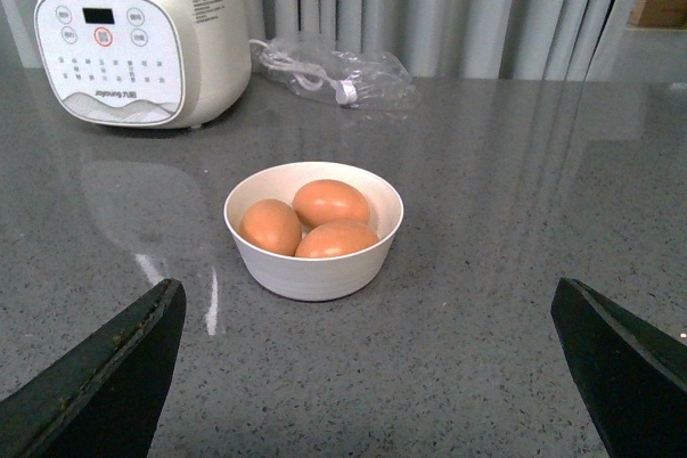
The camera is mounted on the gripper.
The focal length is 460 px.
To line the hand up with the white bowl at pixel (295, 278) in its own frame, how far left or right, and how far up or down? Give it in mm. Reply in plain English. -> Aligning the claw with the white bowl at pixel (295, 278) in gripper coordinates takes 25 millimeters left and 107 millimeters down.
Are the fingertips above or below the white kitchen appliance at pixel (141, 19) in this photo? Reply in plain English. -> In the photo, the fingertips are below the white kitchen appliance at pixel (141, 19).
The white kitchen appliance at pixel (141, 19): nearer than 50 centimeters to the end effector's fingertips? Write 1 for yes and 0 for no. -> 1
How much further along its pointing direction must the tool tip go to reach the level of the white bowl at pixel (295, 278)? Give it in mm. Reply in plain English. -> Along where the gripper points, the separation between its tips and the white bowl at pixel (295, 278) is 128 millimeters.
